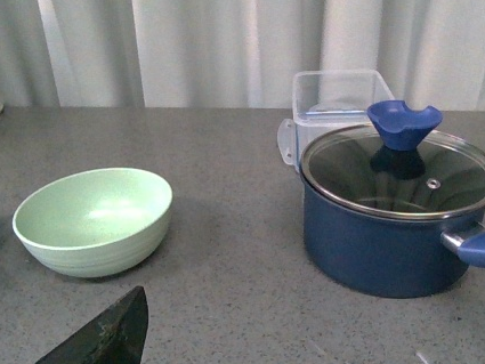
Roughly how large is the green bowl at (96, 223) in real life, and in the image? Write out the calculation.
Physical span ≈ 13.0 cm
Edge pixels: (13, 222), (168, 222)
Span in pixels = 168 - 13 = 155 px
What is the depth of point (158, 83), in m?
0.770
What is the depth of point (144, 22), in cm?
71.2
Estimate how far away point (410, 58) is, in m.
0.763
